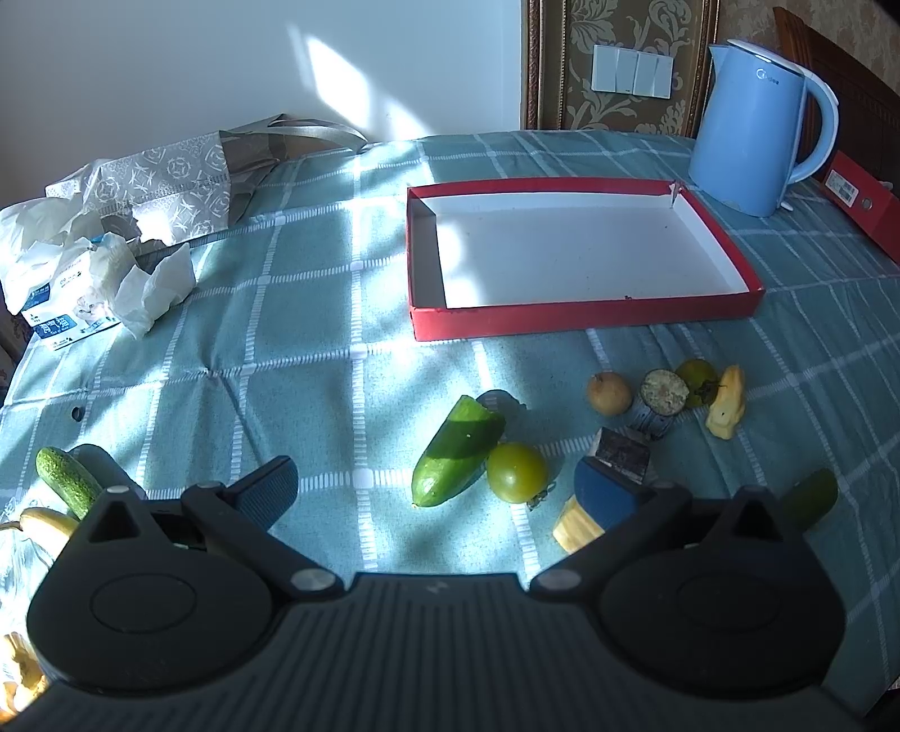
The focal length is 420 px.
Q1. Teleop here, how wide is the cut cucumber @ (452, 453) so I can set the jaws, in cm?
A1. 3.4 cm.

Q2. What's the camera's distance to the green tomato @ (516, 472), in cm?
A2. 21.8 cm.

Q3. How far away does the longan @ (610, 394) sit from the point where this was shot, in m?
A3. 0.250 m.

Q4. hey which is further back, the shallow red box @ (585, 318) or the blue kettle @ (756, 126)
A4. The blue kettle.

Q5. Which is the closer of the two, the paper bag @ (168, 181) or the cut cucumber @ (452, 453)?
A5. The cut cucumber.

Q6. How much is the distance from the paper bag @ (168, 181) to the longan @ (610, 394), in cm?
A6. 50.2 cm.

